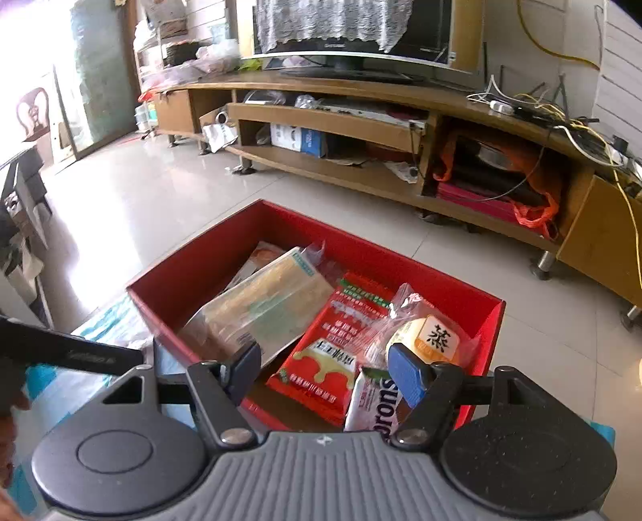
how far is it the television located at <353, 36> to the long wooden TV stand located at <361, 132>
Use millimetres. Around 386 millimetres, point to point.
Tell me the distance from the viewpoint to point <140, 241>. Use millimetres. Approximately 852 millimetres.
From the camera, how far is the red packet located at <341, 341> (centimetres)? Depth: 23.5 centimetres.
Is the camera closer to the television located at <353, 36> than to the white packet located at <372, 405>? No.
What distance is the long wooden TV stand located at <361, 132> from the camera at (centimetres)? Close to 68.5 centimetres.
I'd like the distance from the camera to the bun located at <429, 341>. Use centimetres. About 20.6 centimetres.
